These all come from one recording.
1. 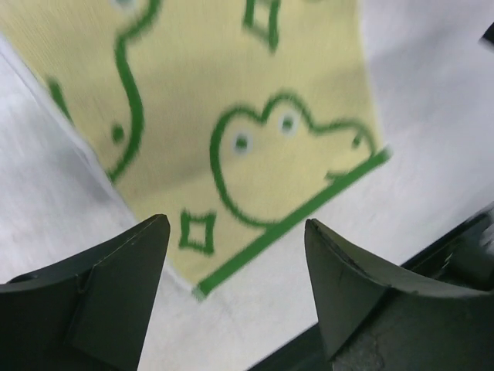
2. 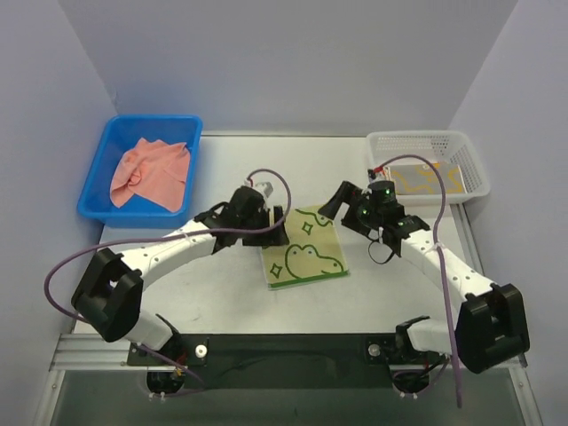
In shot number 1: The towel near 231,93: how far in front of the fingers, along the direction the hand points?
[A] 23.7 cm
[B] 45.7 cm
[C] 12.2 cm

[C]

